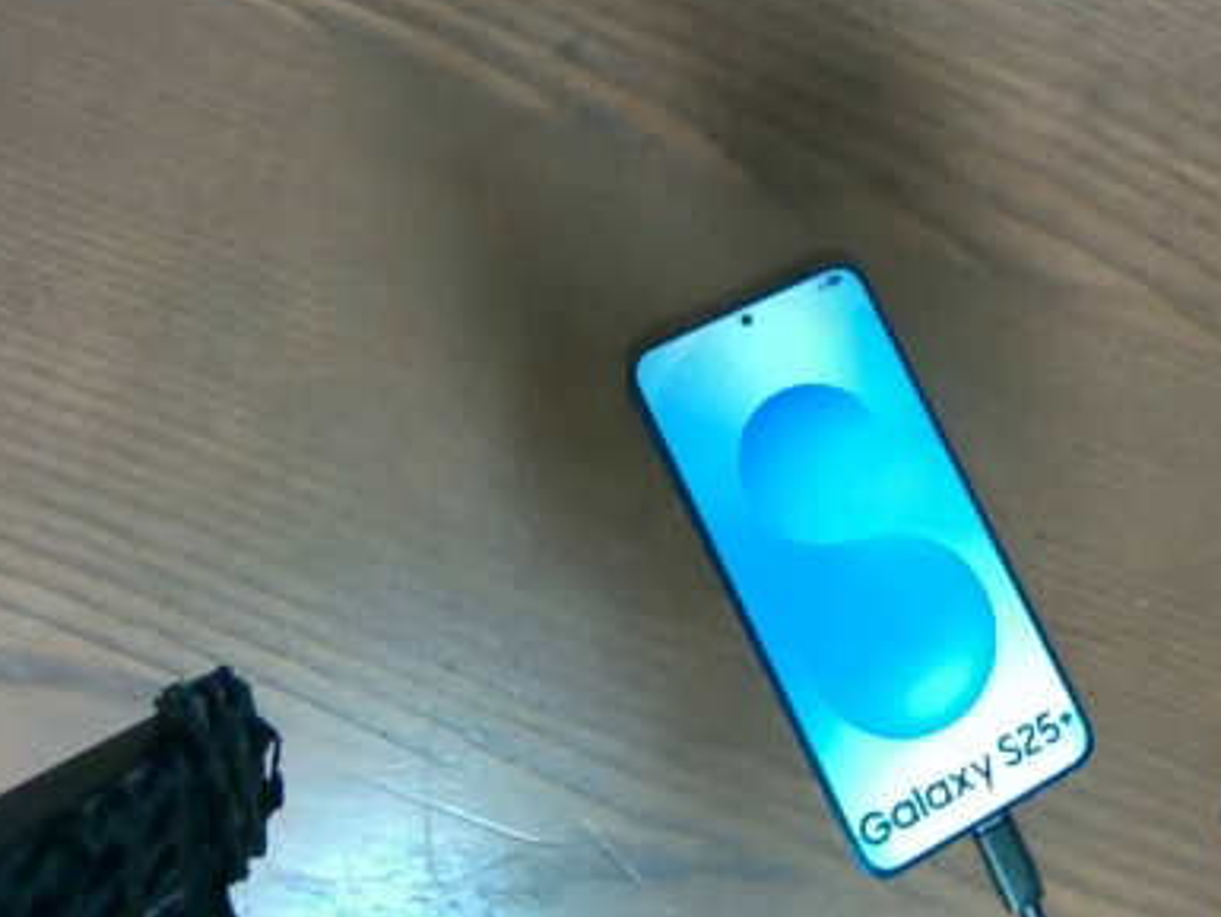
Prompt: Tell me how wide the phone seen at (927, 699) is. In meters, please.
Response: 0.07 meters.

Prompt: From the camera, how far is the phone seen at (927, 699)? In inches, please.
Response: 11 inches.

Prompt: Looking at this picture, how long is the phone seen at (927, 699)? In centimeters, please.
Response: 16 centimeters.

